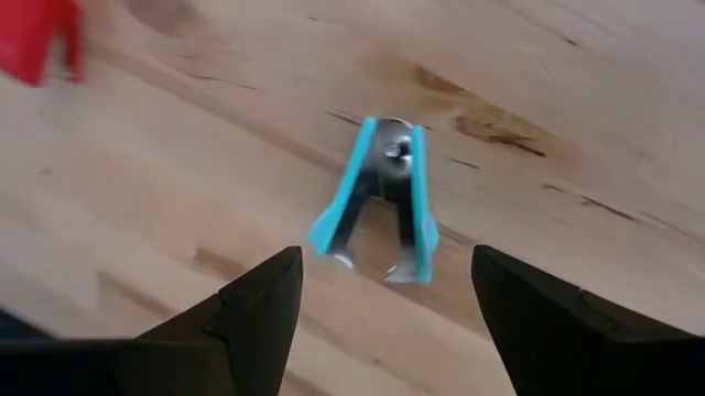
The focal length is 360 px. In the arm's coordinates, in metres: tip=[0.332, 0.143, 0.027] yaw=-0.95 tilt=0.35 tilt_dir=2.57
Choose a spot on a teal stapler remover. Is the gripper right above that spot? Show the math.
Teal stapler remover: pixel (379, 193)
Spot straight below the gripper: (414, 211)
Error right in the picture ~ -0.013 m
Error up in the picture ~ 0.006 m
Picture right, in the arm's axes = (cos(yaw), sin(yaw)) = (cos(-0.95), sin(-0.95)) = (0.582, -0.813)
Picture up, in the arm's axes = (-sin(yaw), cos(yaw)) = (0.813, 0.582)
Move = error right * picture right + error up * picture up = -0.013 * (0.582, -0.813) + 0.006 * (0.813, 0.582) = (-0.003, 0.014) m
Target = tip + move = (0.332, 0.143) + (-0.003, 0.014) = (0.329, 0.157) m
Distance to move = sqrt((-0.003)**2 + 0.014**2) = 0.014 m
Lined up (within 0.02 m)? 0.014 < 0.02, so yes
